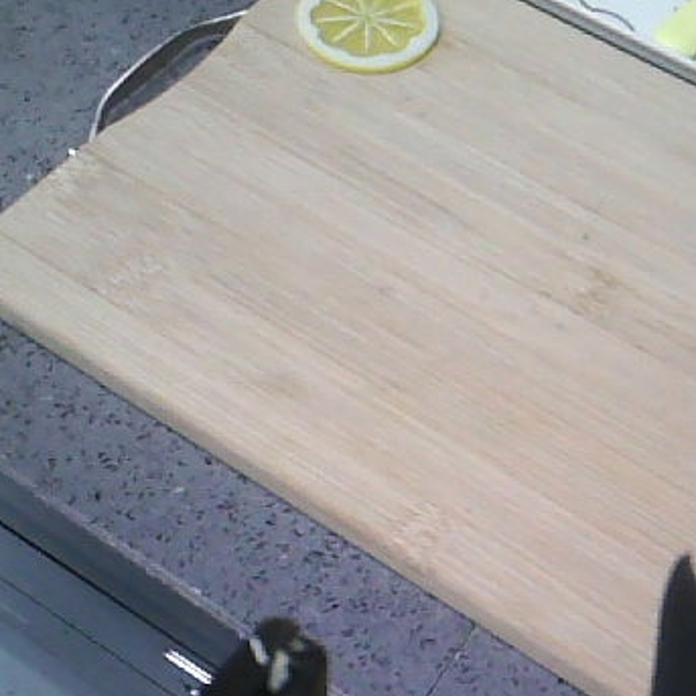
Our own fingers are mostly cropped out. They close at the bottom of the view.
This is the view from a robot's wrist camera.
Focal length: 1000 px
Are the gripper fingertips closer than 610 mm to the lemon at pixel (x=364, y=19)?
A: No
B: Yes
B
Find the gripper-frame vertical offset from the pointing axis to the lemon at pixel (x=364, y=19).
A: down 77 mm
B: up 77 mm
B
